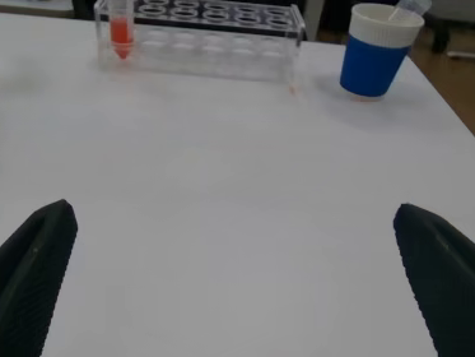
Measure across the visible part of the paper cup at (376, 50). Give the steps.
Physical size: about 6.6 cm
Edge pixels: (347, 46), (406, 56)
Apparent size = sqrt((406 - 347)^2 + (56 - 46)^2) = 60 px
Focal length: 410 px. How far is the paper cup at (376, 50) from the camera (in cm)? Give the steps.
Depth = focal length * physical size / apparent size = 410 * 6.6 / 60 = 45.1 cm
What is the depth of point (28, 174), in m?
0.351
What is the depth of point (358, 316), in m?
0.272
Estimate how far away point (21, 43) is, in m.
0.541
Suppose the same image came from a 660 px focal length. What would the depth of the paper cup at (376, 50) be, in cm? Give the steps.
Depth = focal length * physical size / apparent size = 660 * 6.6 / 60 = 72.6 cm
